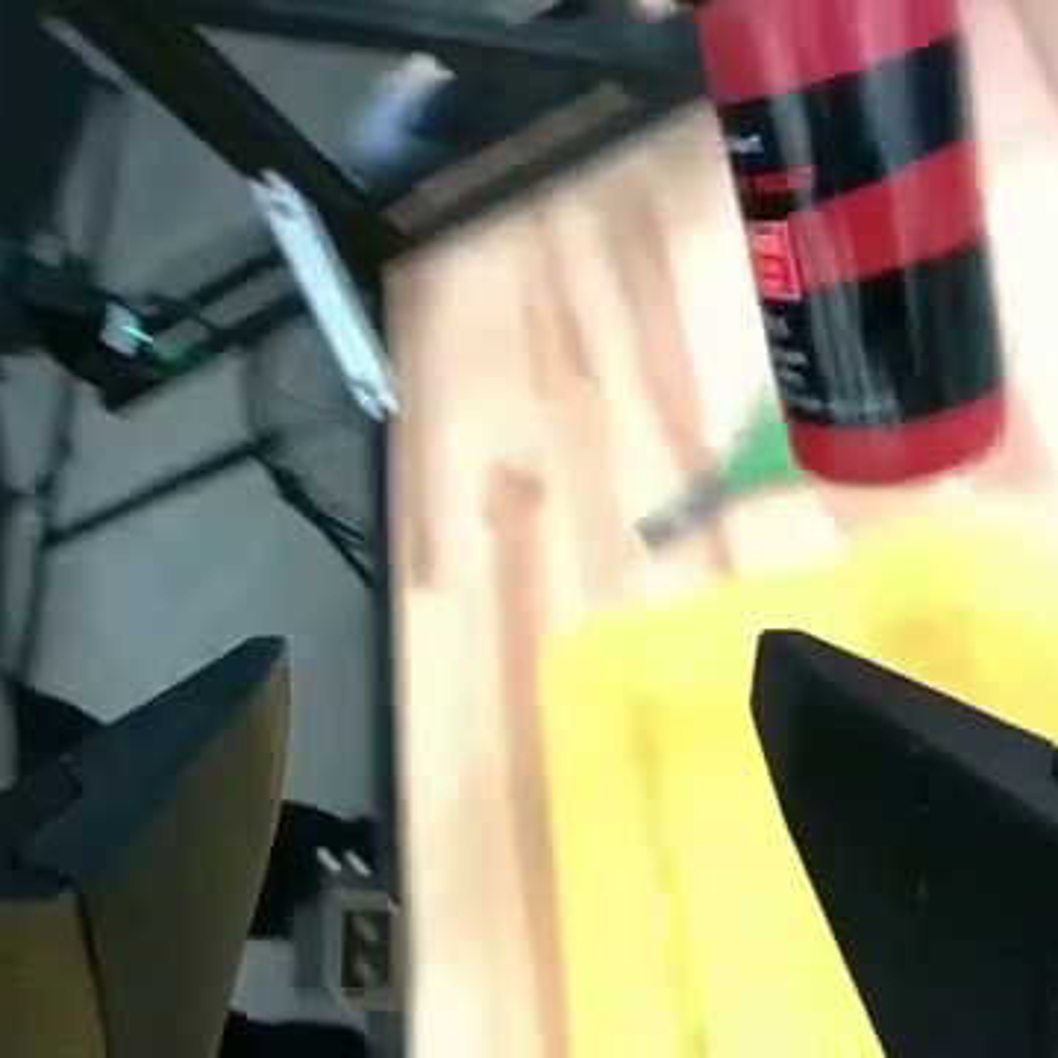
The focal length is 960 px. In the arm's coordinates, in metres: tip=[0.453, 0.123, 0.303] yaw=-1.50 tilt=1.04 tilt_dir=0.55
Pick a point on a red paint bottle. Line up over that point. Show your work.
Red paint bottle: pixel (833, 72)
Where the gripper would land: (1038, 931)
Error right in the picture ≈ 0.047 m, ignoring height (the point only appears left of the landing spot because of the viewpoint)
Error up in the picture ≈ 0.072 m
Picture right, in the arm's axes = (cos(yaw), sin(yaw)) = (cos(-1.50), sin(-1.50)) = (0.071, -0.997)
Picture up, in the arm's axes = (-sin(yaw), cos(yaw)) = (0.997, 0.071)
Move = error right × picture right + error up × picture up = 0.047 × (0.071, -0.997) + 0.072 × (0.997, 0.071) = (0.075, -0.042) m
Target = tip + move = (0.453, 0.123) + (0.075, -0.042) = (0.528, 0.081) m
Length of the move = √(0.075² + (-0.042)²) = 0.086 m
Lined up to begin with (within 0.02 m)? 0.086 ≥ 0.02, so no
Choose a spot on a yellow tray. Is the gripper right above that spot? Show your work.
Yellow tray: pixel (703, 968)
Where the gripper would land: (1038, 931)
Error right in the picture ≈ -0.119 m
Error up in the picture ≈ -0.007 m
Picture right, in the arm's axes = (cos(yaw), sin(yaw)) = (cos(-1.50), sin(-1.50)) = (0.071, -0.997)
Picture up, in the arm's axes = (-sin(yaw), cos(yaw)) = (0.997, 0.071)
Move = error right × picture right + error up × picture up = -0.119 × (0.071, -0.997) + (-0.007) × (0.997, 0.071) = (-0.015, 0.118) m
Target = tip + move = (0.453, 0.123) + (-0.015, 0.118) = (0.438, 0.241) m
Length of the move = √((-0.015)² + 0.118²) = 0.119 m
Lined up (within 0.02 m)? 0.119 ≥ 0.02, so no
